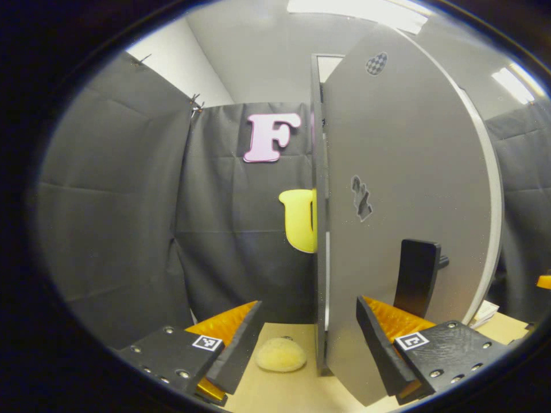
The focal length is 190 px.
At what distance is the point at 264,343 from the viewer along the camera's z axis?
62.4cm

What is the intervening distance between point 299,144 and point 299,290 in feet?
2.707

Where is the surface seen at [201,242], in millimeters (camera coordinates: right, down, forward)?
(-362, 193, 817)

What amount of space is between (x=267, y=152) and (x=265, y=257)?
0.583 m

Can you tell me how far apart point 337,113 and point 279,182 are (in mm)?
593

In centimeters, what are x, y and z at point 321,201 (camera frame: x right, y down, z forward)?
(8.1, -1.0, 32.0)

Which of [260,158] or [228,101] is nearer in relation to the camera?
[260,158]

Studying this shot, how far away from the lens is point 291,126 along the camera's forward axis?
91.7 cm

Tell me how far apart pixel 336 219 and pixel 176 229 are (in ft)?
2.640

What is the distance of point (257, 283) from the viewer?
0.806 m

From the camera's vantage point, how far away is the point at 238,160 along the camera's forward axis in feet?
2.968

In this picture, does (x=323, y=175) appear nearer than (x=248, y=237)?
Yes

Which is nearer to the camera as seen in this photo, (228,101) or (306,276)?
(306,276)

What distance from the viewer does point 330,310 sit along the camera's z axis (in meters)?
0.307

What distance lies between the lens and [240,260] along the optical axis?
81.8cm

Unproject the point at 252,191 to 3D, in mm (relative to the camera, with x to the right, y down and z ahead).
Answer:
(-113, -82, 871)

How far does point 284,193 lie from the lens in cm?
85.2

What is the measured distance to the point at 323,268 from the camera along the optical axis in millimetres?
317

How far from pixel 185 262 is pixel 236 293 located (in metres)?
0.301

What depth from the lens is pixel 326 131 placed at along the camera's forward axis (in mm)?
323

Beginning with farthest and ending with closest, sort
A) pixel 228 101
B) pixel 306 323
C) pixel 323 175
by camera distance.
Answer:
pixel 228 101, pixel 306 323, pixel 323 175

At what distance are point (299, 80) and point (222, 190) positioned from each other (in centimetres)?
225.8

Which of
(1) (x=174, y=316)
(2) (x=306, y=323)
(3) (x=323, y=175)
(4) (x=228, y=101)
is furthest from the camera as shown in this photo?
(4) (x=228, y=101)
